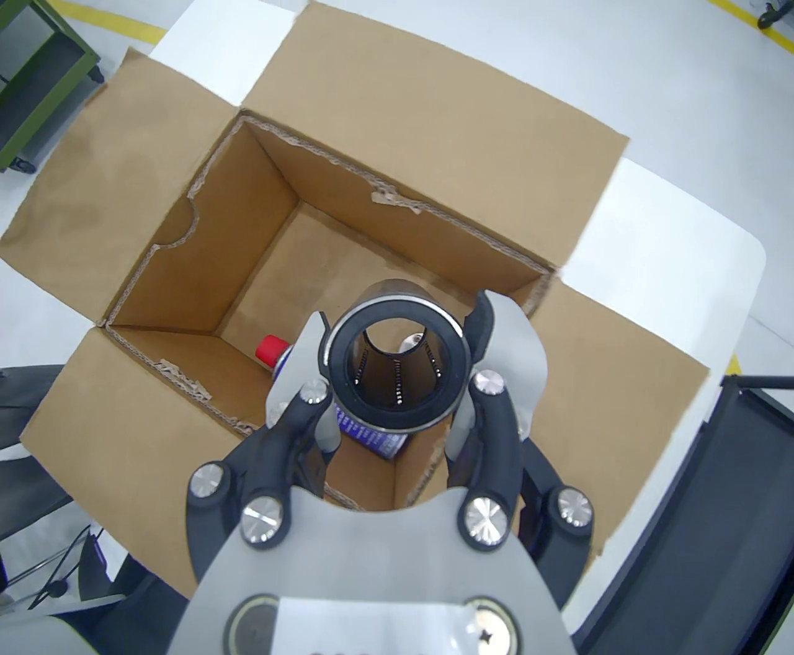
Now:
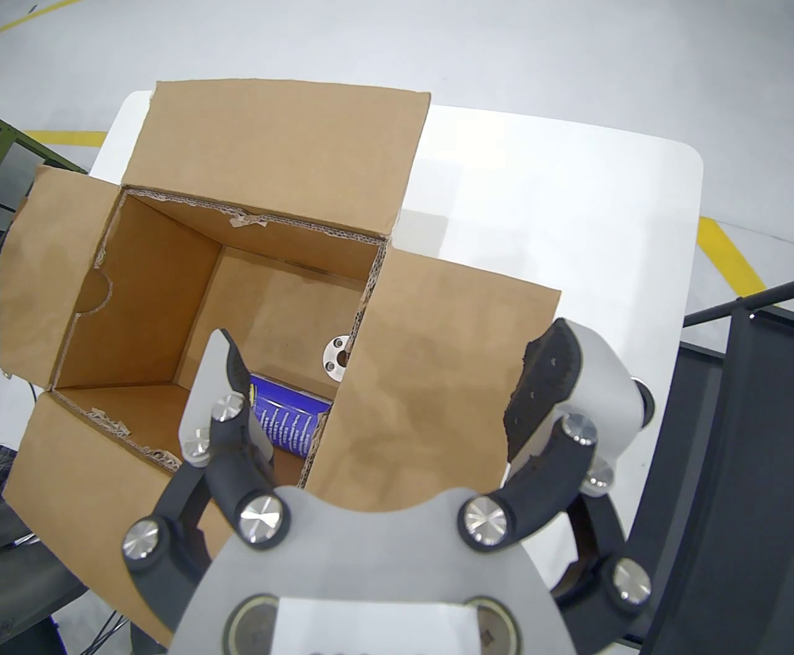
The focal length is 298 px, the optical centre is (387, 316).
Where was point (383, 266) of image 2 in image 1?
[546, 297]
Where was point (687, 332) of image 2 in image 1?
hidden
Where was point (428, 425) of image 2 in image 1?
[563, 459]
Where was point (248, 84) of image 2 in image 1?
[431, 49]
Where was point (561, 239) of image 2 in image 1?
[641, 293]
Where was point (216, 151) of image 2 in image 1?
[379, 112]
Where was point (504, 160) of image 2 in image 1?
[607, 201]
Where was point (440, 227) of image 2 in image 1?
hidden
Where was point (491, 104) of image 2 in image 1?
hidden
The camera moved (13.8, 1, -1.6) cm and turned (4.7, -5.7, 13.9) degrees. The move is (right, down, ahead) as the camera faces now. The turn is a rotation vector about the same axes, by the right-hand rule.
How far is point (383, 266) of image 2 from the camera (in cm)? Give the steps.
Match in image 1: (546, 297)
Lens distortion: small
Corrected for the turn = (546, 297) rotated by (-4.7, 5.7, -13.9) degrees = (578, 278)
Disparity in x = 578 - 383 = 195 px
Pixels from centre = 578 - 387 = 191 px
Depth = (focal length * move right - pixels from centre * move ahead) / disparity = (298 * 13.8 - 191 * (-1.6)) / 195 = (4112.4 - (-305.6)) / 195 = 4418 / 195 = 22.7 cm
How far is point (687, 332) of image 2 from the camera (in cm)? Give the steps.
Match in image 1: hidden, so can't triangulate
Depth by eye: about 82.2 cm
